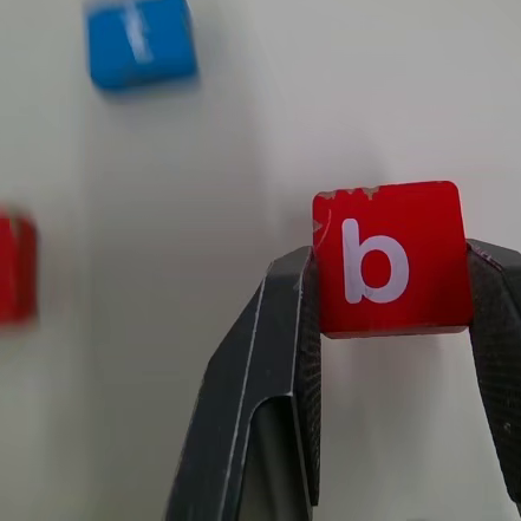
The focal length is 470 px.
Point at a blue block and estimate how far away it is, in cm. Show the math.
Position in the image: (139, 41)
Opposite edges: (88, 47), (190, 27)
Apparent size = √((190 − 88)² + (47 − 27)²) = 104 px
Real size ≈ 3.1 cm
Depth = focal length × real size / apparent size = 470 × 3.1 / 104 = 14.0 cm
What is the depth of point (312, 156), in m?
0.138
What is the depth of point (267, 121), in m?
0.142
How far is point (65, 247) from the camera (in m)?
0.131
